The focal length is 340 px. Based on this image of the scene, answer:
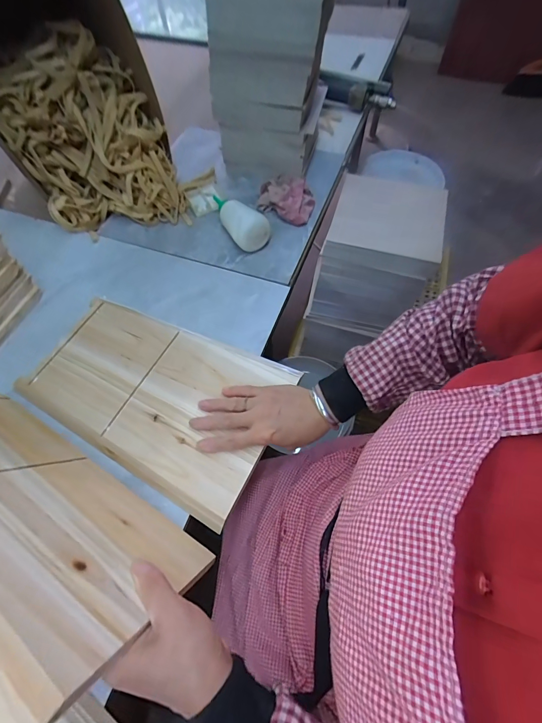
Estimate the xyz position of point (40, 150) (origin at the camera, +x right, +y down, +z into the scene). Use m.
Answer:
(-0.422, -0.386, 0.624)

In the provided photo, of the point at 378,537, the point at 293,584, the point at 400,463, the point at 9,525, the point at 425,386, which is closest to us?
the point at 378,537

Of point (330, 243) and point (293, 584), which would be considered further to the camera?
point (330, 243)

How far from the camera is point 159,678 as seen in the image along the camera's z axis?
24.4 cm

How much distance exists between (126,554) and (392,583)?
0.792 feet

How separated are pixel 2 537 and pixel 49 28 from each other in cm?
82.7

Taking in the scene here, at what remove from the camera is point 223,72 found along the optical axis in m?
0.59

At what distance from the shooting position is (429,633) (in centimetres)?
16.5

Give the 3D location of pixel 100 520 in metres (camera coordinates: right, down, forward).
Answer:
(-0.170, 0.158, 0.340)

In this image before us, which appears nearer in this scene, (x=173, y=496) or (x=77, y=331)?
(x=173, y=496)

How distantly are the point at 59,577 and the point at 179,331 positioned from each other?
1.132 feet

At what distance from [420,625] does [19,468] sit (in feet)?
1.23

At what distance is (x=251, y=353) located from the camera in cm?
52.0

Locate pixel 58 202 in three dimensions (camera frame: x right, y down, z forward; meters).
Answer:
(-0.393, -0.293, 0.630)

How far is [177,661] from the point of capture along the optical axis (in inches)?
9.64

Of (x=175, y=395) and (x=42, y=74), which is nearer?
(x=175, y=395)

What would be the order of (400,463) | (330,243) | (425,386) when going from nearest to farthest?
(400,463) < (425,386) < (330,243)

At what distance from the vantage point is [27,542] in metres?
0.27

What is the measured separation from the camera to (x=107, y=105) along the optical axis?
24.70 inches

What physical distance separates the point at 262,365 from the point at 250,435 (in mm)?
115

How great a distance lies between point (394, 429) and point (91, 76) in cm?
76.1

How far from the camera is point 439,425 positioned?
233mm

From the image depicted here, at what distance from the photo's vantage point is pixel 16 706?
18.5 cm
